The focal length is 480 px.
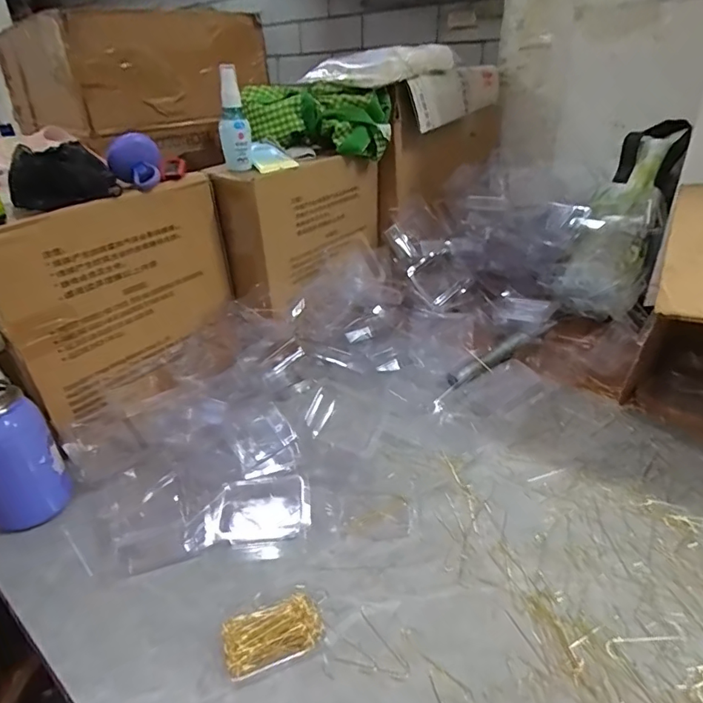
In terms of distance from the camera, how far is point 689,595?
1.306 ft

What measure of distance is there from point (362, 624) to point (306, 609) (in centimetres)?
4.7

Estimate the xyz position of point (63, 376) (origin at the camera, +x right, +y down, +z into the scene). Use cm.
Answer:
(-32.1, 2.7, 53.9)

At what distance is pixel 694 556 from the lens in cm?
42.8

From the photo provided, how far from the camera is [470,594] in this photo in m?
0.408

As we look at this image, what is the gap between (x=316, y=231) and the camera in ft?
2.358

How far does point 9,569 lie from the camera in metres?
0.448

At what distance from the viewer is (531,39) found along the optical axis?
0.887 meters

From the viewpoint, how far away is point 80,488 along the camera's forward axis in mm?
523

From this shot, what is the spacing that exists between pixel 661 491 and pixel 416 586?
28.0cm

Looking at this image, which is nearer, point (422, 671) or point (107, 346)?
point (422, 671)

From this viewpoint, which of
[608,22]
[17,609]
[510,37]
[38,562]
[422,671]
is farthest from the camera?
[510,37]

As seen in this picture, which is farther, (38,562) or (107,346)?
(107,346)

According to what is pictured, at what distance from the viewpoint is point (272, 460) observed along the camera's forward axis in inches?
20.76

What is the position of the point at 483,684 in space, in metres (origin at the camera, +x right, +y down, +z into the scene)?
(0.095, 0.239, 0.346)

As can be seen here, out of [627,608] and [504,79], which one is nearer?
[627,608]

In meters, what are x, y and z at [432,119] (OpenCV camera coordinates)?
(0.130, -0.374, 0.779)

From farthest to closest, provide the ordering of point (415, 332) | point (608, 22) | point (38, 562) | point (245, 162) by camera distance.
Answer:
1. point (608, 22)
2. point (415, 332)
3. point (245, 162)
4. point (38, 562)

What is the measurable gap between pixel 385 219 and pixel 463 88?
0.261 metres

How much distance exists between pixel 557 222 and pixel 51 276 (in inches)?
29.50

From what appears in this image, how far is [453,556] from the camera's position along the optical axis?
43.8 centimetres

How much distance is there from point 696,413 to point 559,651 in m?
0.391

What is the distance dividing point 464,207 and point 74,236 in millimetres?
562
